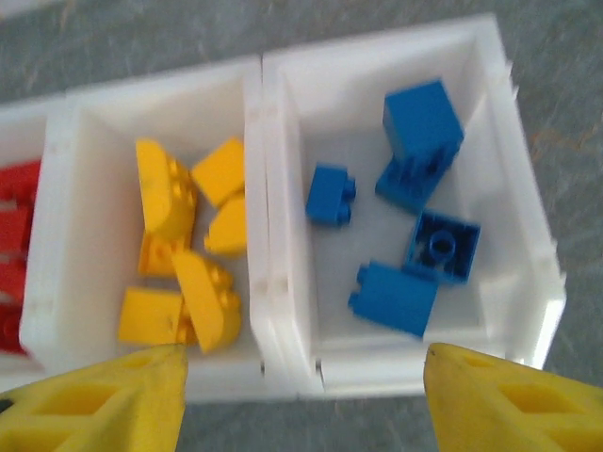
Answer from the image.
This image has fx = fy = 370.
1. Would lifting the blue brick at <443, 247> straight up in the picture leave it on the right side of the image?
yes
2. From the viewpoint of someone facing the lens, which side is the blue brick at <443, 247> on when compared to the yellow-orange plastic lego brick at <212, 301>, right or left?
left
3. Looking from the camera, where would a wedge on the yellow-orange plastic lego brick at <212, 301> stop it from drifting sideways into the blue lego at <332, 195>, right or left?
right
